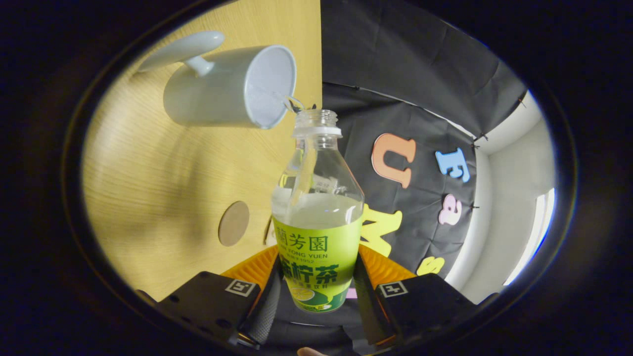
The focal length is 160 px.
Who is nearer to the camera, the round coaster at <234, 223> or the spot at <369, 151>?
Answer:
the round coaster at <234, 223>
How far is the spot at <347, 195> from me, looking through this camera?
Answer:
3.6 in
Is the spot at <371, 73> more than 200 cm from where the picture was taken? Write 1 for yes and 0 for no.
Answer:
0
